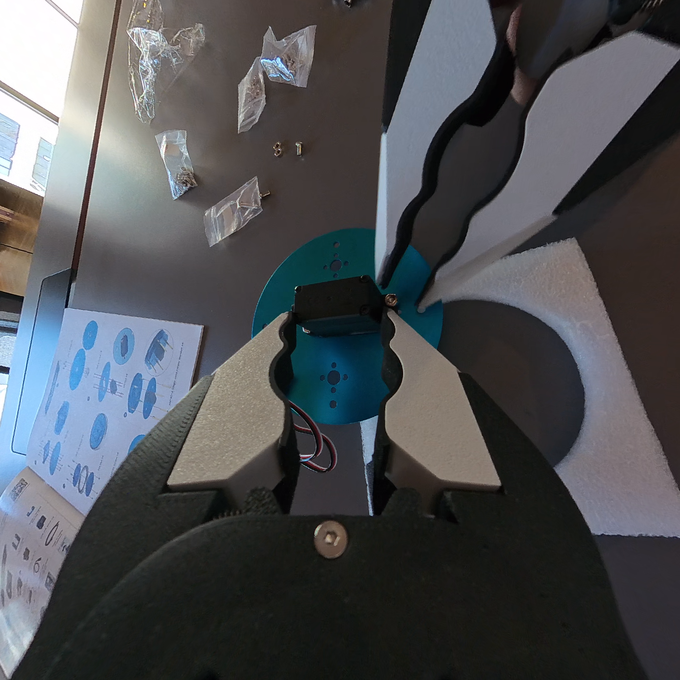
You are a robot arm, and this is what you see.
Between the printed diagram sheet at x=110, y=386 and the black servo block at x=336, y=307, what's closest to the camera?
the black servo block
Quick one: depth of point x=174, y=216?
11.9 inches
More than 10 inches between the camera and the screw at x=390, y=300? True or false?
false
What's the as-the-crow-flies distance from the screw at x=390, y=300 to the round cutout at x=517, y=375?
2.9 inches
